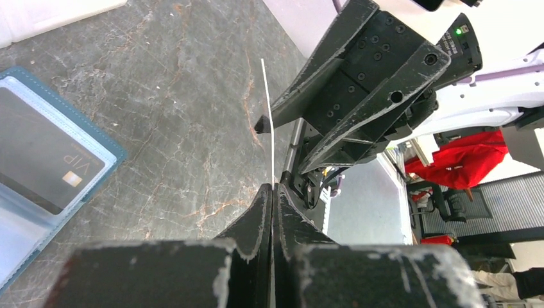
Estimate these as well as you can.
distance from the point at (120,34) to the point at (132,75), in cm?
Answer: The distance is about 4.9 cm.
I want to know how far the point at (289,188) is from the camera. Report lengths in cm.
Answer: Somewhere near 44.6 cm.
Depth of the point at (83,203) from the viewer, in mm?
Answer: Estimated at 219 mm.
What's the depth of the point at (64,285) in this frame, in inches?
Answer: 1.2 in or so.
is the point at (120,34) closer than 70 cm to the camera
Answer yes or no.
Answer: Yes
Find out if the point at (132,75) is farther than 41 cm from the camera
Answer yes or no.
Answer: No
